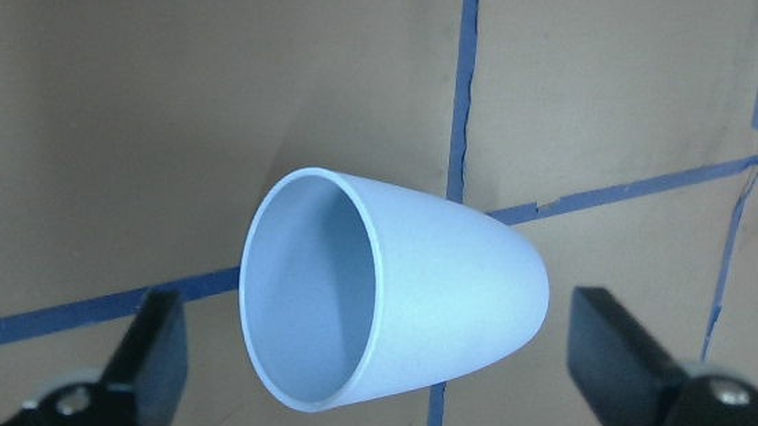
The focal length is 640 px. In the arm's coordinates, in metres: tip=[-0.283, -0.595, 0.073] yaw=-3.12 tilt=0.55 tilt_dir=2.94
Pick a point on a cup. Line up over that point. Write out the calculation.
Cup: pixel (430, 303)
Spot straight below the gripper: (264, 212)
Offset right in the image ≈ 0.025 m
Offset up in the image ≈ -0.012 m
Image right, in the arm's axes = (cos(yaw), sin(yaw)) = (cos(-3.12), sin(-3.12)) = (-1.000, -0.022)
Image up, in the arm's axes = (-sin(yaw), cos(yaw)) = (0.022, -1.000)
Move = offset right · image right + offset up · image up = 0.025 · (-1.000, -0.022) + (-0.012) · (0.022, -1.000) = (-0.025, 0.011) m
New position = tip + move = (-0.283, -0.595) + (-0.025, 0.011) = (-0.308, -0.584) m
Distance to move = √((-0.025)² + 0.011²) = 0.027 m
Lined up before moving (within 0.02 m)? 0.027 ≥ 0.02, so no
